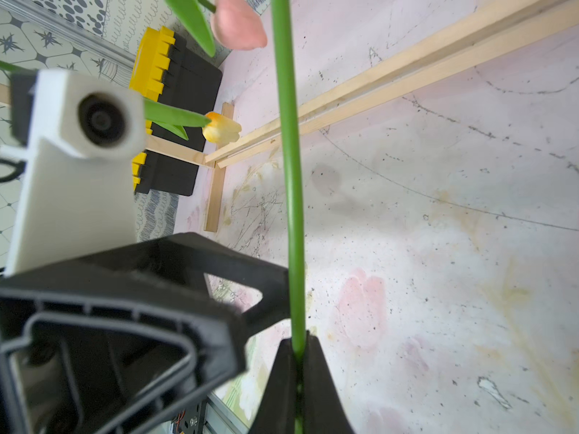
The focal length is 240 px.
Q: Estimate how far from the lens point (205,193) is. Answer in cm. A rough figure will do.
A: approximately 60 centimeters
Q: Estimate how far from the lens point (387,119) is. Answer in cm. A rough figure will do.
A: approximately 25 centimeters
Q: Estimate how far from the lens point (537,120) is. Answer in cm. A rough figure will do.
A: approximately 16 centimeters
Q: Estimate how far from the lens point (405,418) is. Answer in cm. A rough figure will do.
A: approximately 19 centimeters
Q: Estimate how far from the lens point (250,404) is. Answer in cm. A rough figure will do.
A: approximately 33 centimeters
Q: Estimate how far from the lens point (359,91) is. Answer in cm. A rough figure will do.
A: approximately 23 centimeters
